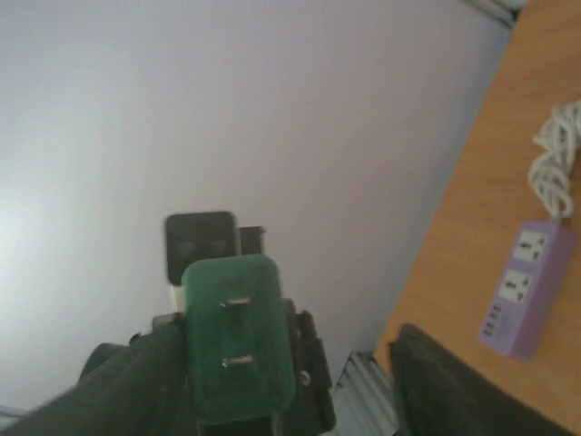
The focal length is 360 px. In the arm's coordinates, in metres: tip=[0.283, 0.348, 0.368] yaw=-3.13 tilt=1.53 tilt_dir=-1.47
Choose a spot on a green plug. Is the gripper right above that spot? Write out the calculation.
Green plug: pixel (241, 371)
Where the gripper would land: (290, 341)
Offset right in the picture ≈ -0.003 m
Offset up in the picture ≈ -0.010 m
Picture right, in the arm's axes = (cos(yaw), sin(yaw)) = (cos(-3.13), sin(-3.13)) = (-1.000, -0.012)
Picture up, in the arm's axes = (-sin(yaw), cos(yaw)) = (0.012, -1.000)
Move = offset right × picture right + offset up × picture up = -0.003 × (-1.000, -0.012) + (-0.010) × (0.012, -1.000) = (0.003, 0.010) m
Target = tip + move = (0.283, 0.348) + (0.003, 0.010) = (0.286, 0.358) m
Distance to move = √(0.003² + 0.010²) = 0.010 m
Lined up (within 0.02 m)? 0.010 < 0.02, so yes
